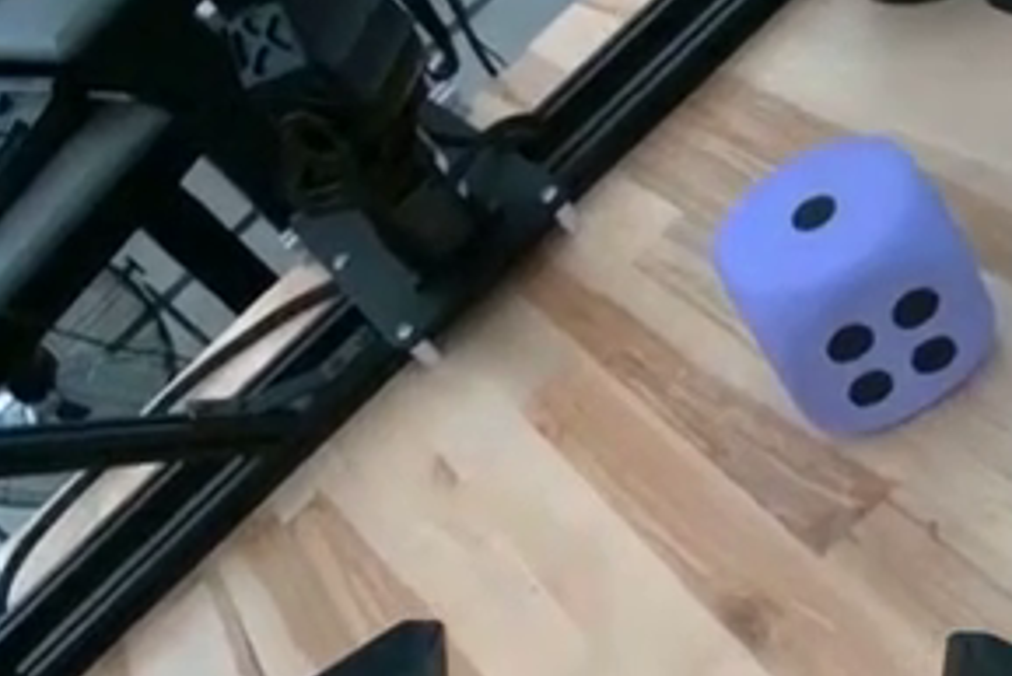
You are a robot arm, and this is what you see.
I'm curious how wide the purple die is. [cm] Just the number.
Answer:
7.7
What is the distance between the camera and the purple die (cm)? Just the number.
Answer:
39.0
